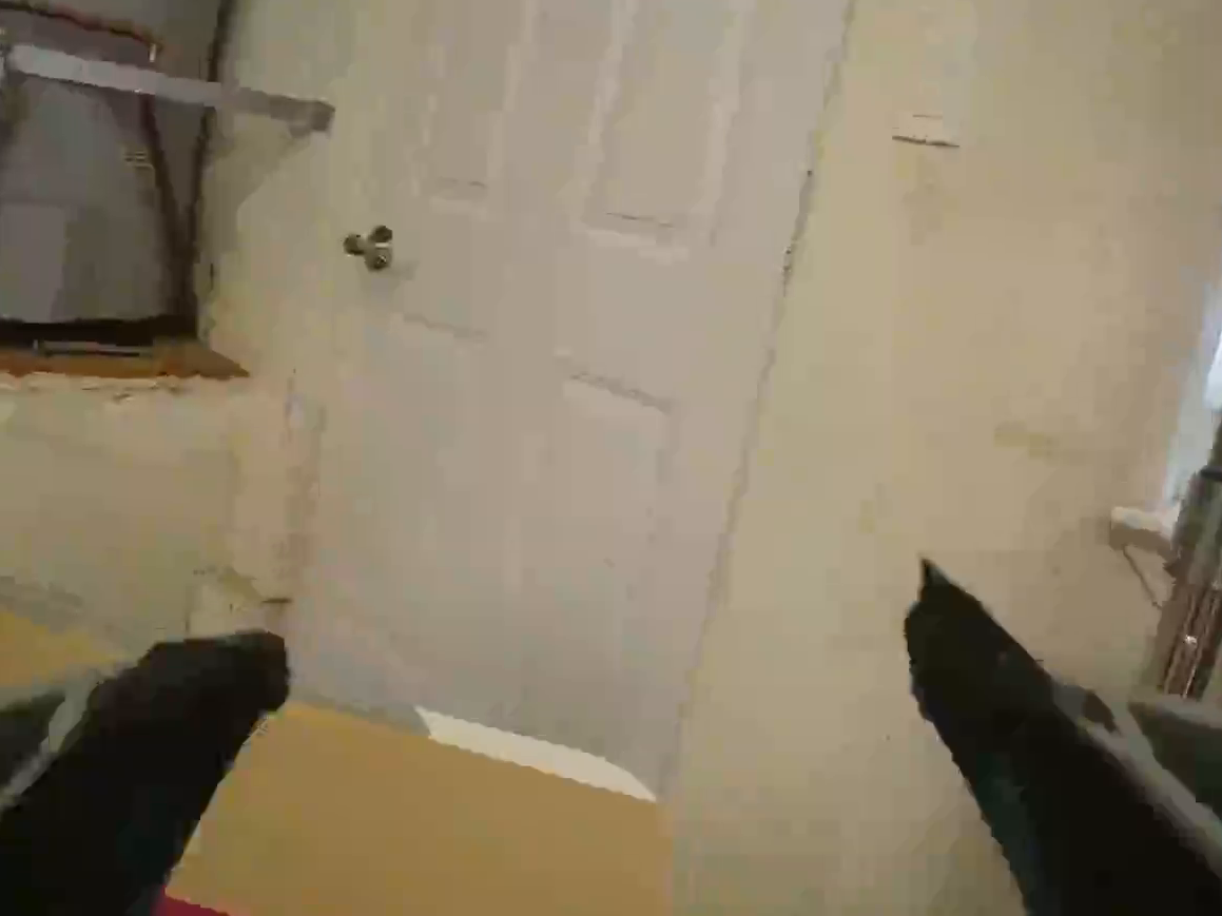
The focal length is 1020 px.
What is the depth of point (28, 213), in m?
1.520
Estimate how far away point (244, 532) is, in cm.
179.5
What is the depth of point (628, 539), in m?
1.267
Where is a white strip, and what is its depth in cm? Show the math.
Location: (469, 736)
Opposite edges: (424, 722), (642, 784)
Size in pixels = √((642 - 424)² + (784 - 722)²) = 227 px
Actual size ≈ 10.5 cm
Distance from the camera = focal length · actual size / size in pixels = 1020 · 10.5 / 227 = 47.2 cm
